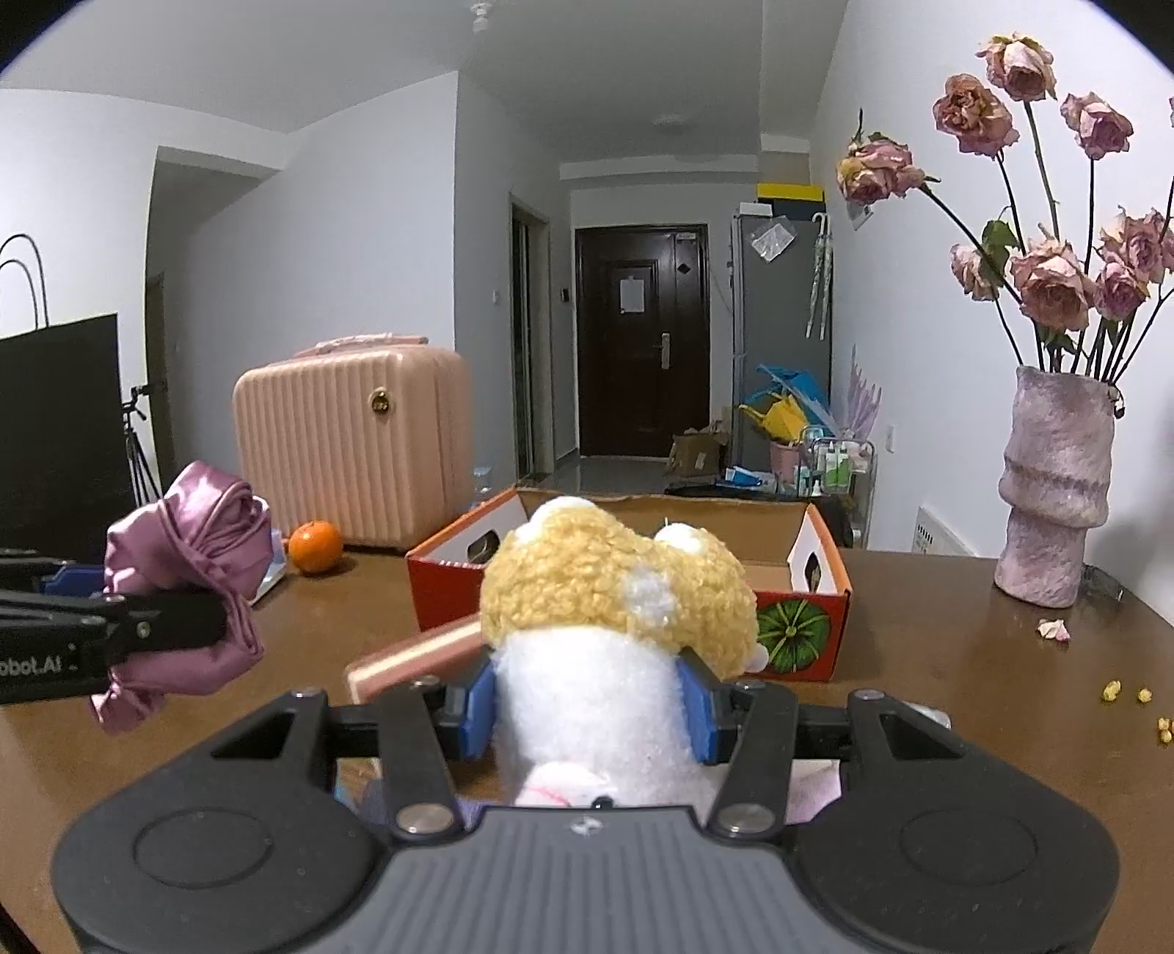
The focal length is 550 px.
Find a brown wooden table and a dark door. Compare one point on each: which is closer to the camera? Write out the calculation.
Brown wooden table: at (952, 660), depth ≈ 35.8 cm
Dark door: at (639, 339), depth ≈ 460.8 cm
Depths: 35.8 < 460.8
Answer: brown wooden table
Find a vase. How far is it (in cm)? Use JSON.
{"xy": [1054, 499], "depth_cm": 38.3}
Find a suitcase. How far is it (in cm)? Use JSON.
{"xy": [353, 447], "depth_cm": 57.2}
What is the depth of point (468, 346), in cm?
287.8
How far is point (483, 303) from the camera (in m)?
3.00
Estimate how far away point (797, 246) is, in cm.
253.8
